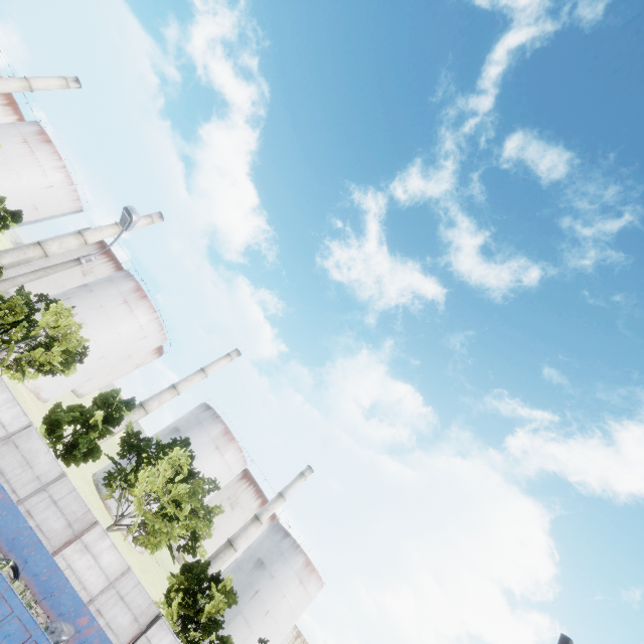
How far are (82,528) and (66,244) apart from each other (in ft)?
134

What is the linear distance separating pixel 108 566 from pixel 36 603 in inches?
202

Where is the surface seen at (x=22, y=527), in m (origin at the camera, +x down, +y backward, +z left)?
(8.66, -13.55, 12.59)

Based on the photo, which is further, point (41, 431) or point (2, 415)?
point (41, 431)

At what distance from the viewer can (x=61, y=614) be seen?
44.6ft

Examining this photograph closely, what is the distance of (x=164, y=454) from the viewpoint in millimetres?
22234

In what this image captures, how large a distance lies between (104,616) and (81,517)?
16.5 ft

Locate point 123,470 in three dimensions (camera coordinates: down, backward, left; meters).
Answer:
(9.68, -21.00, 12.96)

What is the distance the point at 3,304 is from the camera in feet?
57.3

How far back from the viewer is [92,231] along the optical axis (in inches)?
1784

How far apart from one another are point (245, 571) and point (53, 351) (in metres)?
48.8

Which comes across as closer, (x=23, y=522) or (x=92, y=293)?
(x=23, y=522)

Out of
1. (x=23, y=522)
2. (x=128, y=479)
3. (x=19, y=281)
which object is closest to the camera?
(x=19, y=281)

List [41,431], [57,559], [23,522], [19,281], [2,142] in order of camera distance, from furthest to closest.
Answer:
[2,142]
[41,431]
[57,559]
[23,522]
[19,281]

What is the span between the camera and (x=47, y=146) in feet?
148

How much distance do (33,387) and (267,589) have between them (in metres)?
43.0

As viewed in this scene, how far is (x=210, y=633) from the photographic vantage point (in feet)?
60.2

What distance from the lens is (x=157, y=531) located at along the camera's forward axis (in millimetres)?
20406

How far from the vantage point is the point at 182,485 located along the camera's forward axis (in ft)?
71.1

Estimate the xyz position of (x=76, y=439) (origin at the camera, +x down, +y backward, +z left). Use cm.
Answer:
(779, -2139, 1628)

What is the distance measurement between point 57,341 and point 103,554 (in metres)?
12.3

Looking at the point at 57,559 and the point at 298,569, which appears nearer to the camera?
the point at 57,559

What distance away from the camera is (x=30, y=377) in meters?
19.2
